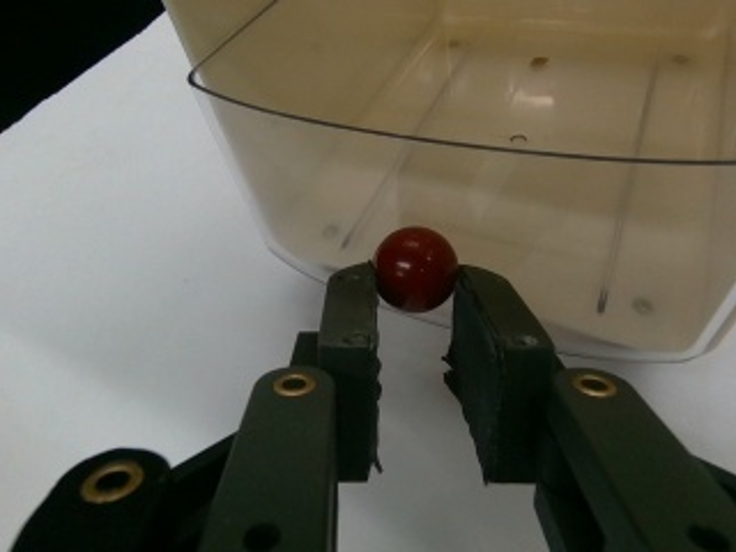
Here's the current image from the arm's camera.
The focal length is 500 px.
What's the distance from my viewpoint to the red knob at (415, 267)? The camera is 10.2 cm from the red knob at (415, 267).
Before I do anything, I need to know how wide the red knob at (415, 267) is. It measures about 1.8 cm.
